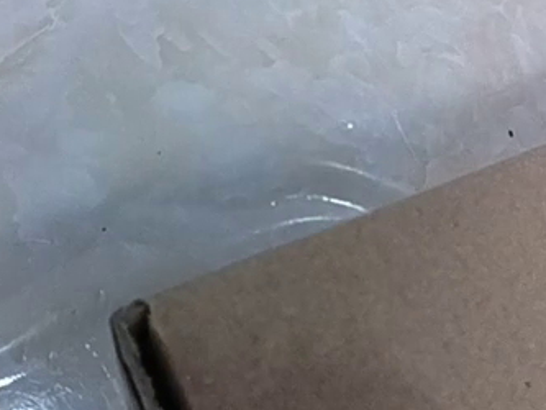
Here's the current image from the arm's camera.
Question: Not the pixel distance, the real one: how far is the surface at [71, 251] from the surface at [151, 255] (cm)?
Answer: Approximately 2 cm.

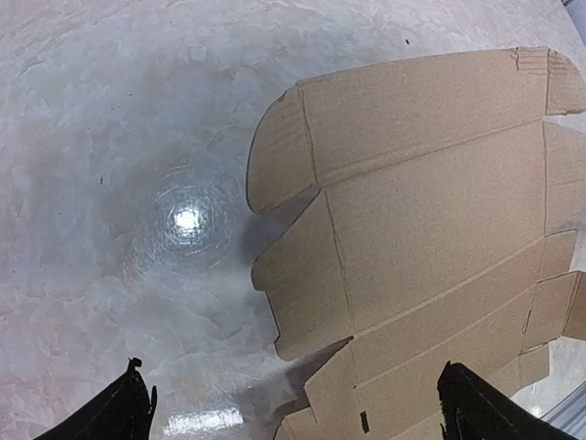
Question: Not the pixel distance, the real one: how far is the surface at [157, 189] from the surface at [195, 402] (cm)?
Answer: Approximately 16 cm.

